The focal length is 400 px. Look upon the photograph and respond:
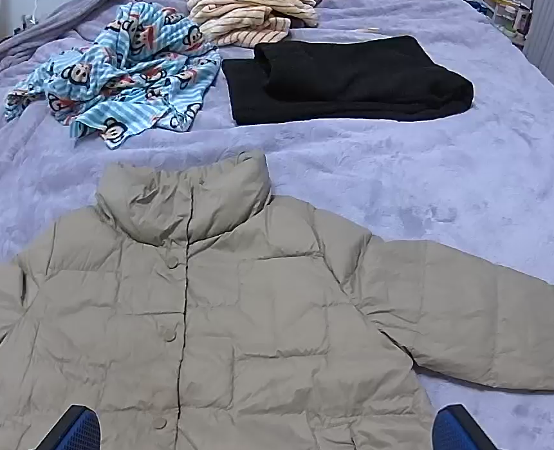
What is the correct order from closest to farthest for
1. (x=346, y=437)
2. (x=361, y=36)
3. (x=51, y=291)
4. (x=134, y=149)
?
(x=346, y=437), (x=51, y=291), (x=134, y=149), (x=361, y=36)

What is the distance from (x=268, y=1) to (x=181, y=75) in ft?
1.185

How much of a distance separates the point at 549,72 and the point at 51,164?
5.747 feet

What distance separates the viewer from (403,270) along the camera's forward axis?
1.484ft

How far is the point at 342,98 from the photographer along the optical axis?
0.716 metres

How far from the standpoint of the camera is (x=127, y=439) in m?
0.327

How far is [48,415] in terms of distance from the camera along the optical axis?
0.340 meters

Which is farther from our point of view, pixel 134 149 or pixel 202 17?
pixel 202 17

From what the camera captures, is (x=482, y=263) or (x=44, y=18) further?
(x=44, y=18)

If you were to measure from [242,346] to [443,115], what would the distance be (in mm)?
590

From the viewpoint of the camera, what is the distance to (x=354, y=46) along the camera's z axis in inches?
32.66

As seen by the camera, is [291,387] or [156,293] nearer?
[291,387]

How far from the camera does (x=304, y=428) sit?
34.8 centimetres

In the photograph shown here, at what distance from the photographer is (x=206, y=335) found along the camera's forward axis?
422 mm

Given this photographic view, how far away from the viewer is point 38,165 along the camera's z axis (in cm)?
64.8

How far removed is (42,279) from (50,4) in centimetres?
164.1

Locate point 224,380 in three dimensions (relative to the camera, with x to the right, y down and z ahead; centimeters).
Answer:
(-5.4, 15.7, 38.1)

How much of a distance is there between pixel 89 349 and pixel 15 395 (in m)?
0.108

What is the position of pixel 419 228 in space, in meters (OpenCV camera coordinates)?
(0.196, 0.000, 0.531)

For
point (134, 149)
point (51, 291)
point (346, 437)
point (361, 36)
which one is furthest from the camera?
point (361, 36)

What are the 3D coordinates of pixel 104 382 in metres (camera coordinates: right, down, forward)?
(-0.187, 0.163, 0.377)

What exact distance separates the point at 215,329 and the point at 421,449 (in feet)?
0.833

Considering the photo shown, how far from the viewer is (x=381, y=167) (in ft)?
2.002
